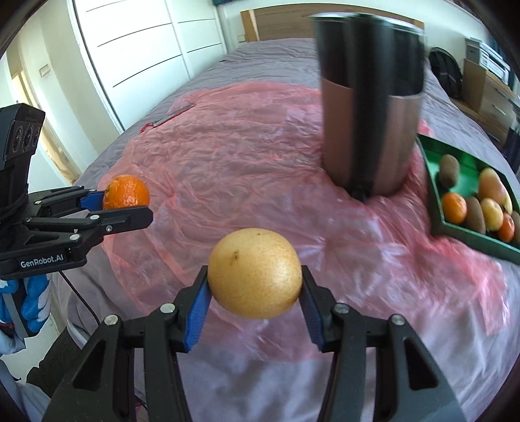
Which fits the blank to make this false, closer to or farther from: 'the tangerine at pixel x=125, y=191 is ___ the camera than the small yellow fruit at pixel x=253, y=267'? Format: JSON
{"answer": "closer to"}

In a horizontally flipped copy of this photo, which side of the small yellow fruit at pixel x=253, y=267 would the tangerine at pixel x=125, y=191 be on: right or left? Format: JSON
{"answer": "right"}

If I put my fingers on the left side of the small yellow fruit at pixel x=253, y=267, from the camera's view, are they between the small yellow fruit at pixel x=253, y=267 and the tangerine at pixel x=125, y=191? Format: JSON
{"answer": "yes"}

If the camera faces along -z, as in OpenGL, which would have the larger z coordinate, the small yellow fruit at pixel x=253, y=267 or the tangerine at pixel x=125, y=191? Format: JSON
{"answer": "the small yellow fruit"}

